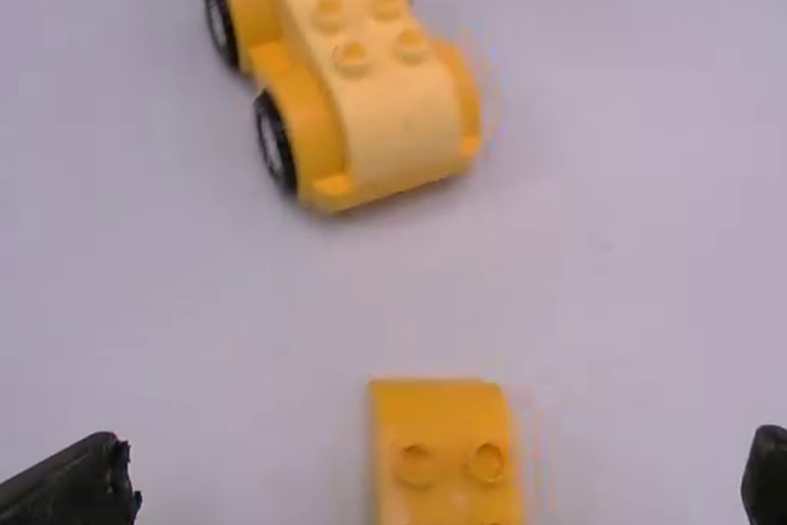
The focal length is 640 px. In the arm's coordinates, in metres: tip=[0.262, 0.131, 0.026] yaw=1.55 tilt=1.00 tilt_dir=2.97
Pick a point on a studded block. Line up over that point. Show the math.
Studded block: pixel (451, 501)
Going straight down, the gripper lands at: (393, 504)
Gap right in the picture ≈ 0.012 m
Gap up in the picture ≈ 0.000 m
Picture right, in the arm's axes = (cos(yaw), sin(yaw)) = (cos(1.55), sin(1.55)) = (0.021, 1.000)
Picture up, in the arm's axes = (-sin(yaw), cos(yaw)) = (-1.000, 0.021)
Move = gap right × picture right + gap up × picture up = 0.012 × (0.021, 1.000) + 0.000 × (-1.000, 0.021) = (0.000, 0.012) m
Target = tip + move = (0.262, 0.131) + (0.000, 0.012) = (0.262, 0.143) m
Length of the move = √(0.000² + 0.012²) = 0.012 m
Already lined up (within 0.02 m)? 0.012 < 0.02, so yes
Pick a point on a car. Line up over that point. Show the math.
Car: pixel (343, 58)
Going straight down, the gripper lands at: (393, 504)
Gap right in the picture ≈ -0.019 m
Gap up in the picture ≈ 0.100 m
Picture right, in the arm's axes = (cos(yaw), sin(yaw)) = (cos(1.55), sin(1.55)) = (0.021, 1.000)
Picture up, in the arm's axes = (-sin(yaw), cos(yaw)) = (-1.000, 0.021)
Move = gap right × picture right + gap up × picture up = -0.019 × (0.021, 1.000) + 0.100 × (-1.000, 0.021) = (-0.100, -0.017) m
Target = tip + move = (0.262, 0.131) + (-0.100, -0.017) = (0.162, 0.114) m
Length of the move = √((-0.100)² + (-0.017)²) = 0.101 m
Already lined up (within 0.02 m)? 0.101 ≥ 0.02, so no
